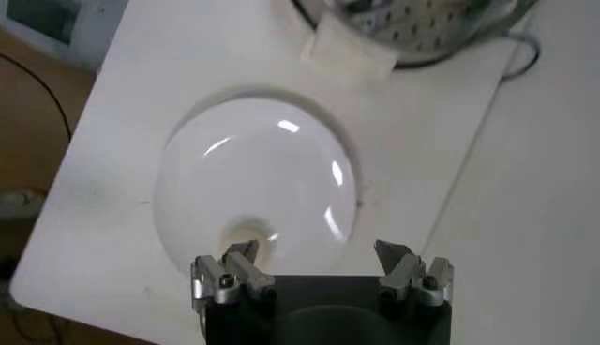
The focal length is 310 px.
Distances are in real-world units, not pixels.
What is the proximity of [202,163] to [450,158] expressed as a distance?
425 millimetres

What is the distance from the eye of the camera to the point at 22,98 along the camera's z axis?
0.925 meters

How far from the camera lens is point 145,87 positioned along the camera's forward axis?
1.486 ft

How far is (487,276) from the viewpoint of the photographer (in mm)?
582

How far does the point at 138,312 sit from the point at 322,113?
1.427ft

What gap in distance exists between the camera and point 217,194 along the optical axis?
18.91 inches

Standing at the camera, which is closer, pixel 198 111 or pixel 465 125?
pixel 198 111

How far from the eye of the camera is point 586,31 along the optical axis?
0.553 meters

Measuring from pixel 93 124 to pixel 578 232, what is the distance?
89.0 cm

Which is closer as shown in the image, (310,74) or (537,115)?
(310,74)

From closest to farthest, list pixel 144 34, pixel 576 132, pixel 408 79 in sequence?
pixel 144 34
pixel 408 79
pixel 576 132

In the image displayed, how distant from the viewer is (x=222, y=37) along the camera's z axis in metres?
0.462

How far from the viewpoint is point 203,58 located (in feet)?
1.513

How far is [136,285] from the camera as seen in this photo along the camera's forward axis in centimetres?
48.3

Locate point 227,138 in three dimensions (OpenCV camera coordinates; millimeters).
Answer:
(-117, -55, 471)

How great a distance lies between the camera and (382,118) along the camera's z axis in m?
0.516

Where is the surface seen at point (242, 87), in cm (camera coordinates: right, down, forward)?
(-9.5, -13.3, 47.4)

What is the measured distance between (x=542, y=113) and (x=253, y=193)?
54.3 centimetres

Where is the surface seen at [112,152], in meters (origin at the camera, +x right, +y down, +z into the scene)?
(-0.284, -0.032, 0.455)

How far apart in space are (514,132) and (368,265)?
0.358 m

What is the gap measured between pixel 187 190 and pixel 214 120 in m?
0.115

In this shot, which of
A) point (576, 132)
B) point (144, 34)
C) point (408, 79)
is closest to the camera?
point (144, 34)
